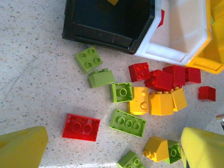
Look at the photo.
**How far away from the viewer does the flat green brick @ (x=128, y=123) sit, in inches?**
The photo places the flat green brick @ (x=128, y=123) at a depth of 9.4 inches.

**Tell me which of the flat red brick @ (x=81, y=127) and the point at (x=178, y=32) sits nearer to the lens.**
Between the flat red brick @ (x=81, y=127) and the point at (x=178, y=32), the one more in the foreground is the flat red brick @ (x=81, y=127).

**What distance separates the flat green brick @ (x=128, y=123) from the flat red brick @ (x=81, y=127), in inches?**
The distance of the flat green brick @ (x=128, y=123) from the flat red brick @ (x=81, y=127) is about 3.3 inches.

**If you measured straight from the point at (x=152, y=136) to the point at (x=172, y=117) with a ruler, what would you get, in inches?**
A straight line from the point at (x=152, y=136) to the point at (x=172, y=117) would be 2.5 inches long.

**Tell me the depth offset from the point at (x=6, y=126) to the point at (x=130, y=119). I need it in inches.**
From the camera, the point at (x=130, y=119) is more distant than the point at (x=6, y=126) by 2.6 inches.

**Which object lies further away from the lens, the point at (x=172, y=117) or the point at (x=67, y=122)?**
Between the point at (x=172, y=117) and the point at (x=67, y=122), the object deeper in the scene is the point at (x=172, y=117).

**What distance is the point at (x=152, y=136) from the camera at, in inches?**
The camera is separated from the point at (x=152, y=136) by 10.5 inches.

